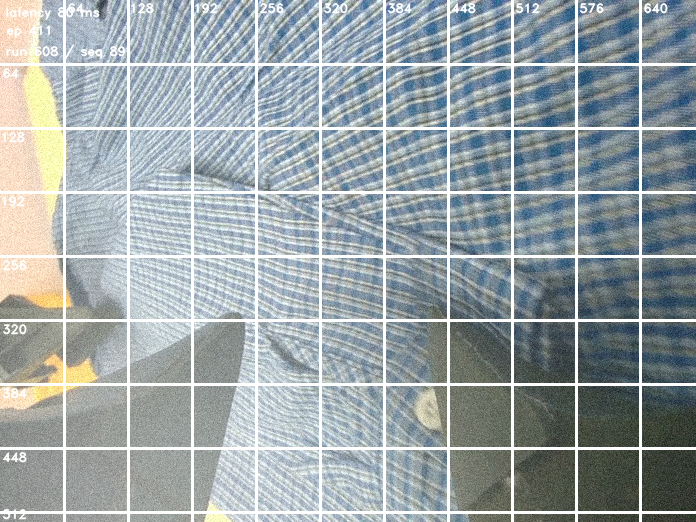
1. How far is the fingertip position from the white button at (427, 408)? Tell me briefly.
The Euclidean distance from the gripper fingertips to the white button at (427, 408) is 45 millimetres.
